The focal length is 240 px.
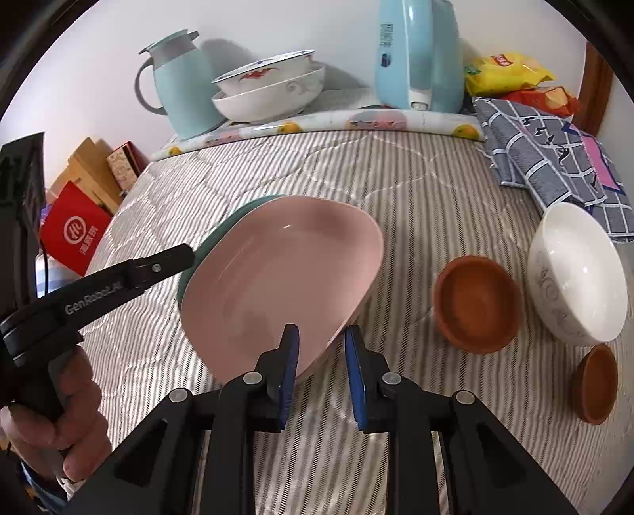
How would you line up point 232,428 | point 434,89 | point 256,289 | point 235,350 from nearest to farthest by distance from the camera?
point 232,428, point 235,350, point 256,289, point 434,89

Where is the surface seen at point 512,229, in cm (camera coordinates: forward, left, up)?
(18.6, -19.0, 4.0)

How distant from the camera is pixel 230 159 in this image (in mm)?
317

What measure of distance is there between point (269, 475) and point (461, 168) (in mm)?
354

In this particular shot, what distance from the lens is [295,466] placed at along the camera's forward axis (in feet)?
0.44

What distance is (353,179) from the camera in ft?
0.82

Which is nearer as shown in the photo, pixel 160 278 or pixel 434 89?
pixel 160 278

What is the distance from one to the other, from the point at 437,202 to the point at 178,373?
0.30 m

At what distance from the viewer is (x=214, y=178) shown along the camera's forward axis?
0.30 m

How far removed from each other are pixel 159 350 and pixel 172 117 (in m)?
0.43

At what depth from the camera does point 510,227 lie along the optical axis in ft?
0.62

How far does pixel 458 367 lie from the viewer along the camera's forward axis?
146 millimetres

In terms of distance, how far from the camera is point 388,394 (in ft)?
0.23

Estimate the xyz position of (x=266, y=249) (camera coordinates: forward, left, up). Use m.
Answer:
(0.214, 0.050, 0.018)

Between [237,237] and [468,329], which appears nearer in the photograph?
[468,329]

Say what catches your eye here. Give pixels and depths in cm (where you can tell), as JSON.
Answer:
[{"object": "light-blue thermos jug", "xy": [178, 86], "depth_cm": 29.2}, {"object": "checked cloth", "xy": [555, 154]}, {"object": "blue kettle", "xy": [419, 55]}, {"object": "pink plate", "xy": [277, 277], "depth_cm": 20.3}, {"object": "red bag", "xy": [71, 233]}, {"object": "small brown bowl", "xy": [594, 384]}]

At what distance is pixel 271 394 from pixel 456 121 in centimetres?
34.5

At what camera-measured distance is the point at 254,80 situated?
257 millimetres
